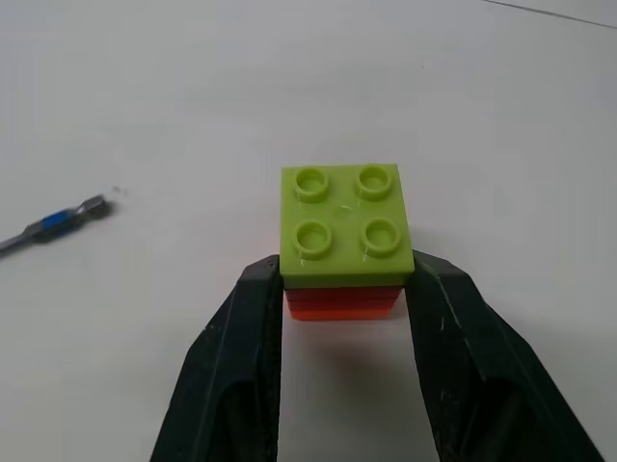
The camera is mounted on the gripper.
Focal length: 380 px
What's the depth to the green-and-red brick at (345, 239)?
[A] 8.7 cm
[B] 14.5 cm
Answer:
[A] 8.7 cm
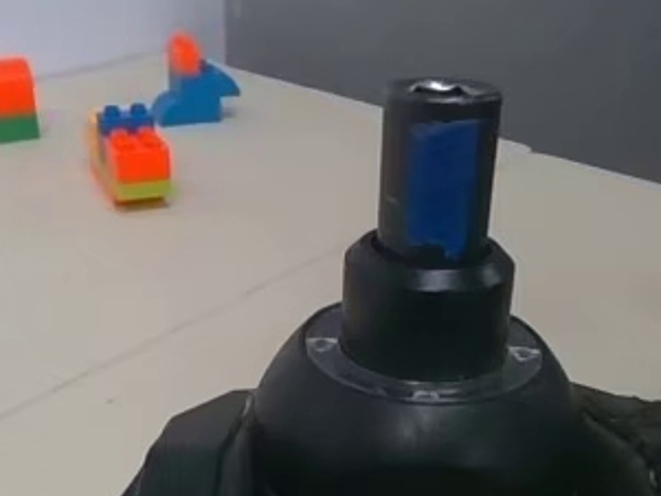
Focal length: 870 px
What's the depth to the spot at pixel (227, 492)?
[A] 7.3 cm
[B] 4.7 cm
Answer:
[A] 7.3 cm
